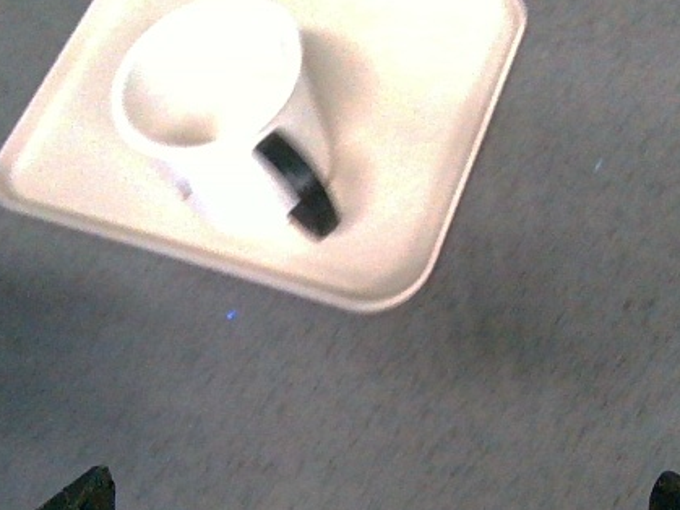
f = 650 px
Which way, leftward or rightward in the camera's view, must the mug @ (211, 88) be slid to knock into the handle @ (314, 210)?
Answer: rightward
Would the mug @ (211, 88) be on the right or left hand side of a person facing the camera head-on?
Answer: right
